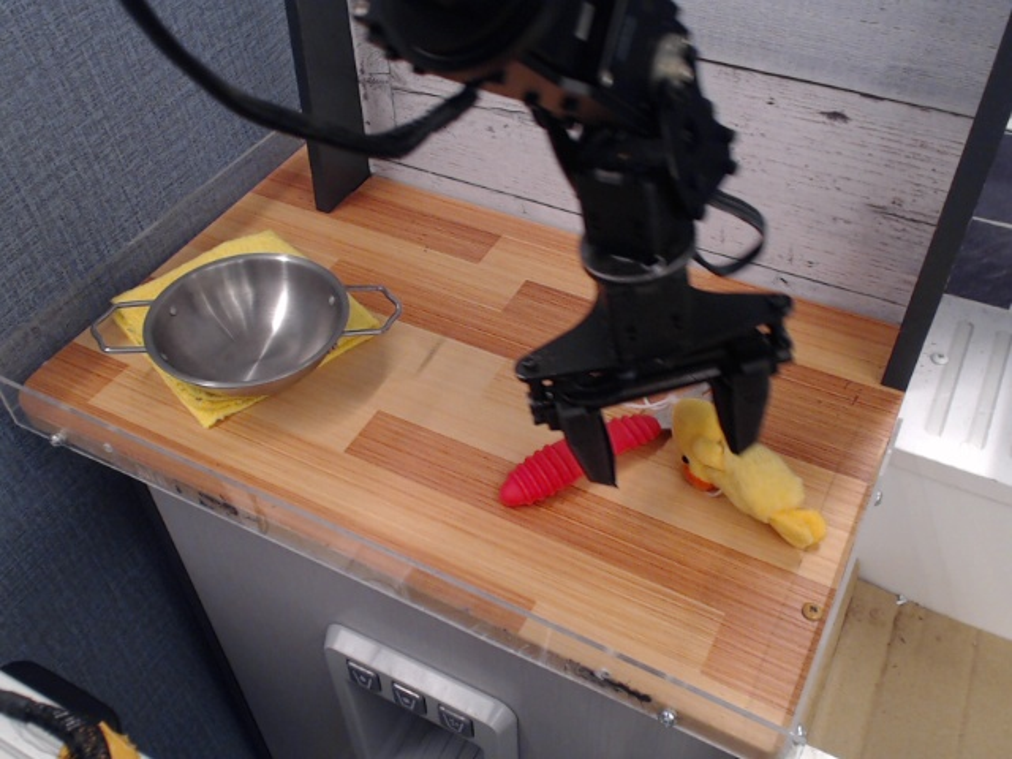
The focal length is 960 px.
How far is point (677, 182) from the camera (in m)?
0.288
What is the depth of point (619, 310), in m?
0.330
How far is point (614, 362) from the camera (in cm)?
34.8
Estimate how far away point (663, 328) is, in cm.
33.8
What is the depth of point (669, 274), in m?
0.311
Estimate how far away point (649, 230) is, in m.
0.302
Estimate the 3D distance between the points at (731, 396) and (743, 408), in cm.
0.7
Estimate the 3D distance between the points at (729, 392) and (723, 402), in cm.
2.2
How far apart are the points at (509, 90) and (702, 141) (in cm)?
6.9
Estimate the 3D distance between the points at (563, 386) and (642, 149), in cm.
9.9
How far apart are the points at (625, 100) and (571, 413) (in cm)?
13.5
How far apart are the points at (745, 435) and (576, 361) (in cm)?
7.9
